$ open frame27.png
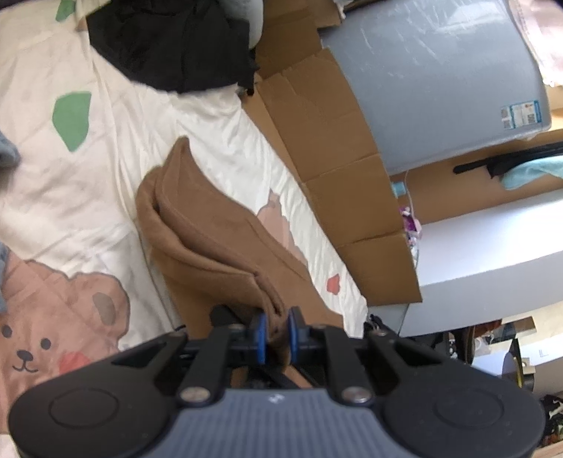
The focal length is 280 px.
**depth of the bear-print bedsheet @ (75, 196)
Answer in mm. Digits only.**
216

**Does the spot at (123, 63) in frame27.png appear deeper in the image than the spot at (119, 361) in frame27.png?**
yep

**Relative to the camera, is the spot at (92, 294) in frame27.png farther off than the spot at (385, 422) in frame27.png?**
yep

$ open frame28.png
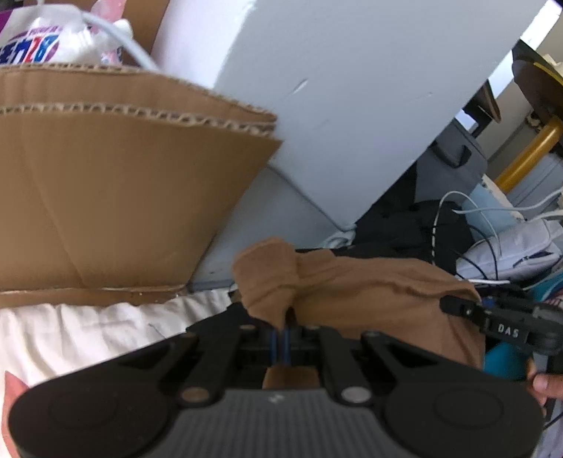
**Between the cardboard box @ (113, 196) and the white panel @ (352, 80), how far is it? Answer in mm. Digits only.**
154

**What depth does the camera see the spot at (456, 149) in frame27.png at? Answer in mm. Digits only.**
571

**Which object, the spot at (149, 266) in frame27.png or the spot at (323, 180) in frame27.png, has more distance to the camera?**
spot at (323, 180) in frame27.png

